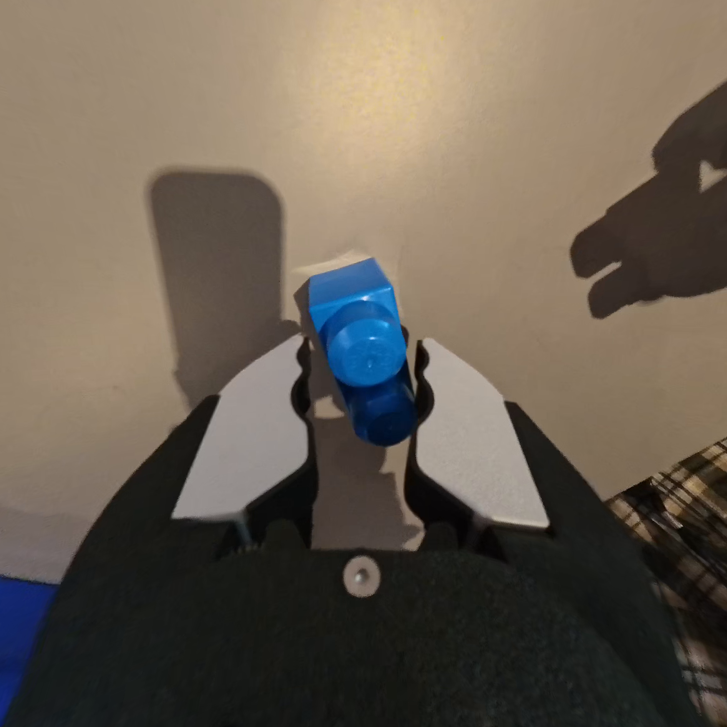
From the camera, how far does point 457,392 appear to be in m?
0.10

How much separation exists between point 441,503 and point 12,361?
0.19 meters

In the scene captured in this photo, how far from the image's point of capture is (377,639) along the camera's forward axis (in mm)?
43

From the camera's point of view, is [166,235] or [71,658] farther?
[166,235]

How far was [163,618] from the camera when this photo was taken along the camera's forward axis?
4.5 centimetres

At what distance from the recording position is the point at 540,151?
128mm

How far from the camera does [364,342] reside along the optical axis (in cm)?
9.8

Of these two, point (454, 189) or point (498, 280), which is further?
point (498, 280)

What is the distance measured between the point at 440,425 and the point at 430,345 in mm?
43

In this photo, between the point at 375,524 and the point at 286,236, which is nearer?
the point at 286,236

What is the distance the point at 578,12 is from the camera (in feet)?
0.35

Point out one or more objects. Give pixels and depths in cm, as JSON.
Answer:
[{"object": "beige table", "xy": [435, 134], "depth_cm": 12.0}, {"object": "blue two-stud block", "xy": [361, 354], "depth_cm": 10.0}, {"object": "checked cloth", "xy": [674, 533], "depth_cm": 30.1}]

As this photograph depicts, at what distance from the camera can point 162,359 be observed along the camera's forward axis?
153 millimetres

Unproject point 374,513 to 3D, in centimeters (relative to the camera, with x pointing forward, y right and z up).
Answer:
(24.9, 1.0, -12.0)

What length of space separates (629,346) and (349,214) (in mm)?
192

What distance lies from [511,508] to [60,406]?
8.11 inches

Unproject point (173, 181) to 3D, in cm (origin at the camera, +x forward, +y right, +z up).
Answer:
(11.6, -7.1, 6.8)

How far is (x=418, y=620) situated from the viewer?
4.5 centimetres
